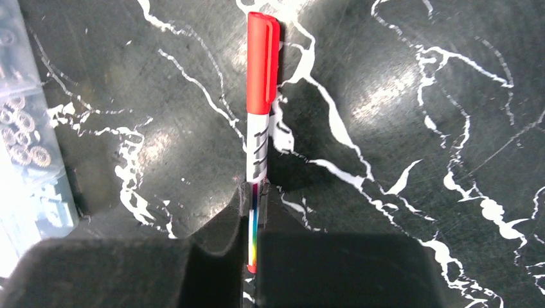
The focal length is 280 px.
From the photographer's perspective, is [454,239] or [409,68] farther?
[454,239]

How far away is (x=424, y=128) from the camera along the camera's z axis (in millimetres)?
125

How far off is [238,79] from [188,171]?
0.199ft

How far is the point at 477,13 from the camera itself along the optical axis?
0.342ft

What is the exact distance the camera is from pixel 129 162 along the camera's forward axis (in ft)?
0.53

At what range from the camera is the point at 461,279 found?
6.13 inches

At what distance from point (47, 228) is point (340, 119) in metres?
0.18

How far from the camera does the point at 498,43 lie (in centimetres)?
10.7

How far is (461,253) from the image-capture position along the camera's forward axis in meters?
0.15

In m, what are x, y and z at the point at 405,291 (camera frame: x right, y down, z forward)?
(0.014, 0.014, 0.030)

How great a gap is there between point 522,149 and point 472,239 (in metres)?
0.05

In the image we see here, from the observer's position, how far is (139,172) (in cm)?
16.3

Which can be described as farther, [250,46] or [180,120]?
[180,120]

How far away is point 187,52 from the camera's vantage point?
12.9cm

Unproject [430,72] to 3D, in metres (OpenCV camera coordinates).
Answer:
(0.066, -0.035, 0.115)

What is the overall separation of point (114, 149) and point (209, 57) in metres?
0.08

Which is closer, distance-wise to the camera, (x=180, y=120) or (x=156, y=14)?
(x=156, y=14)
